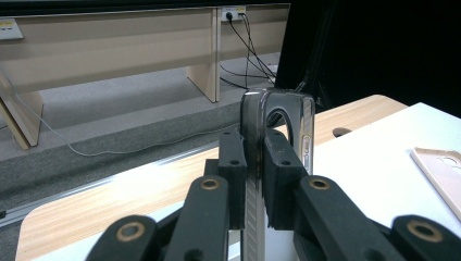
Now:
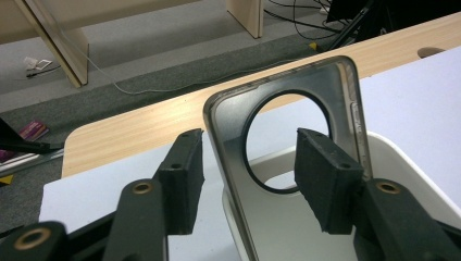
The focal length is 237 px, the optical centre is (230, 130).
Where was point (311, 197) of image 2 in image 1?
on the gripper
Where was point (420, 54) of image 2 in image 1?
[334, 134]
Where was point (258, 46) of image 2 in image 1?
[215, 109]
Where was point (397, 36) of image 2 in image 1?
[318, 118]
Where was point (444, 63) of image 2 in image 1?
[348, 142]
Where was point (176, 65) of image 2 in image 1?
[136, 127]
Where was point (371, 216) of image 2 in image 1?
on the gripper
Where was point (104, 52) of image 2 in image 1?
[61, 113]
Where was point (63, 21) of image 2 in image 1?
[20, 84]
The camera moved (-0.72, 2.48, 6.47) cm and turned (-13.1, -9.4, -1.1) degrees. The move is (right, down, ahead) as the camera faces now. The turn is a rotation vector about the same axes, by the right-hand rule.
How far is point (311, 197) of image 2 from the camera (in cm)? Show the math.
In image 1: it moves with the camera, so can't triangulate
Depth by eye: about 8.8 cm
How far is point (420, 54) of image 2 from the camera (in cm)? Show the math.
In image 1: (334, 134)
Lens distortion: small
With the camera's turn undone = (334, 134) rotated by (13.1, 9.4, 1.1) degrees = (388, 79)
Shift in x = 388 - 420 = -32 px
Pixels from centre = 388 - 230 = 158 px
Depth = (focal length * move right - pixels from centre * move ahead) / shift = (237 * (-0.72) - 158 * 6.47) / (-32) = (-170.64 - 1022.26) / (-32) = -1192.9 / (-32) = 37.3 cm
